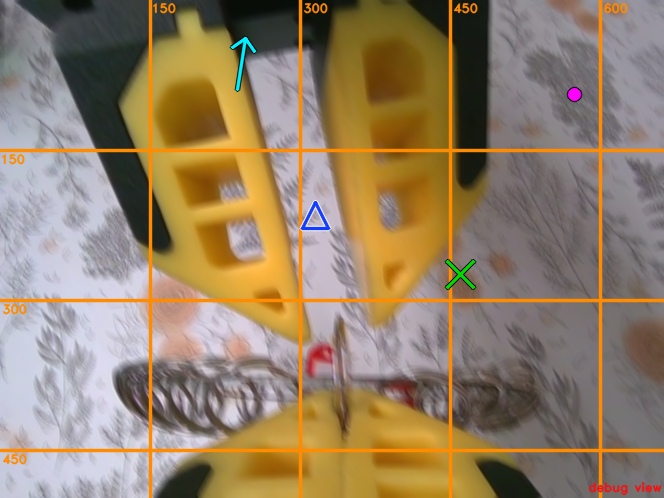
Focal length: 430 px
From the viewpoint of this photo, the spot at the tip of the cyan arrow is 0.107 m away.
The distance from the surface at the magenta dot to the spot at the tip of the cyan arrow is 0.385 m.
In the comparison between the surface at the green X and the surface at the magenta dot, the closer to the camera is the surface at the green X.
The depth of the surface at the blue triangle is 0.326 m.
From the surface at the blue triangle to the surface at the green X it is 0.116 m.
